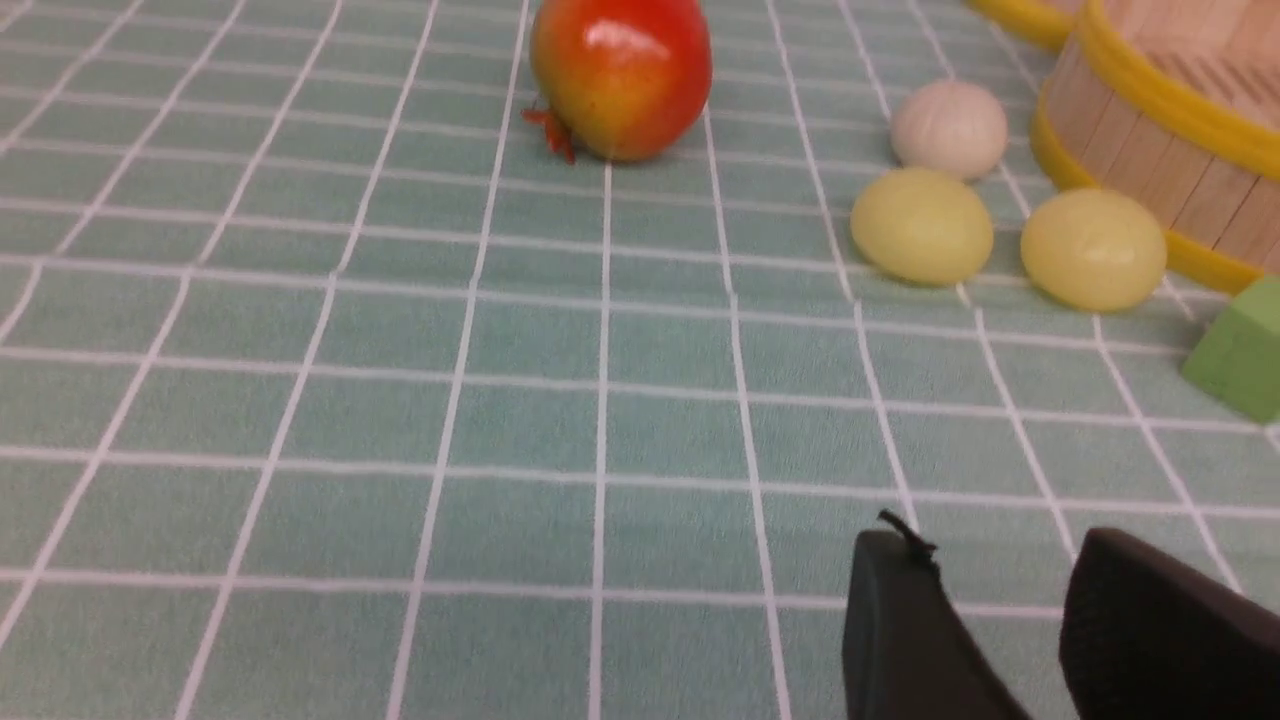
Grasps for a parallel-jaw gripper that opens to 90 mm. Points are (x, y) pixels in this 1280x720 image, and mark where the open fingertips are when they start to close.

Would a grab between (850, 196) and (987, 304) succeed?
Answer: Yes

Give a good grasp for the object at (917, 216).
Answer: [[823, 217], [1008, 280]]

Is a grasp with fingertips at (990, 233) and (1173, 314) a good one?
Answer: Yes

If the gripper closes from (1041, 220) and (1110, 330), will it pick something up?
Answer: Yes

